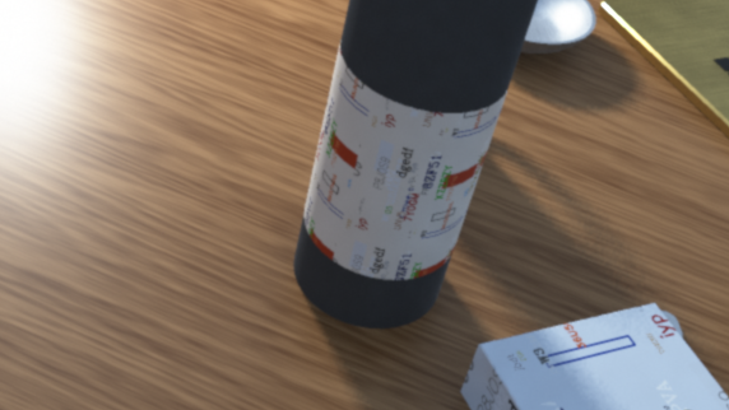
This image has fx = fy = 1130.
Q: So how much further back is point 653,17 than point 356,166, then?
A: 37.6cm behind.
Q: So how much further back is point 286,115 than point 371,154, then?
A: 20.7cm behind.
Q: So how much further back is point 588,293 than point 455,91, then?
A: 16.4cm behind.
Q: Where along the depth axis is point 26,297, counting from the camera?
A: The camera is 60.5cm from point 26,297.
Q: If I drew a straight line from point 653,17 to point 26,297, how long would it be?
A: Looks like 58.1cm.
